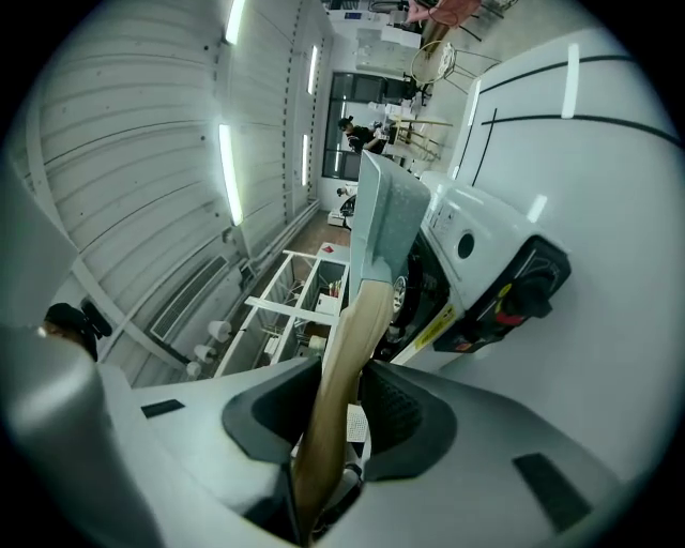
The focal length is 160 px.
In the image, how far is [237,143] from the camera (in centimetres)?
168.5

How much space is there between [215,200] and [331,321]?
2.182 m

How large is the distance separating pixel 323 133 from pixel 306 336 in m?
5.490

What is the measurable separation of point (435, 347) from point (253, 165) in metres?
3.310

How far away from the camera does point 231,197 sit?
1.578 m

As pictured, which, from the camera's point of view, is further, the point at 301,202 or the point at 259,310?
the point at 301,202

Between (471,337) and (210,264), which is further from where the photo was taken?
(210,264)

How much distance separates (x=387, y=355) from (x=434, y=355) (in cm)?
11.3

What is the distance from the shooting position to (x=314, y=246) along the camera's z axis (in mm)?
3664

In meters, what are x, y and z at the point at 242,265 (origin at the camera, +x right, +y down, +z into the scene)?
(-1.599, -0.219, 2.317)

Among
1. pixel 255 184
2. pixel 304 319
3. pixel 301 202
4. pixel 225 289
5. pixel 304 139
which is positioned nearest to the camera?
pixel 304 319

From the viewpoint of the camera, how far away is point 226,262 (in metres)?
1.898

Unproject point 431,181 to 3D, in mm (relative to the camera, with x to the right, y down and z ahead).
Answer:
(137, -153, 210)

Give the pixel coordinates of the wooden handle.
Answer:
[348, 365]

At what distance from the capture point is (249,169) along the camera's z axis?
2170 millimetres

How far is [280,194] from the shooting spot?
3355mm

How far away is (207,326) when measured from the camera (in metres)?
1.646

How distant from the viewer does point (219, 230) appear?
1.947 m
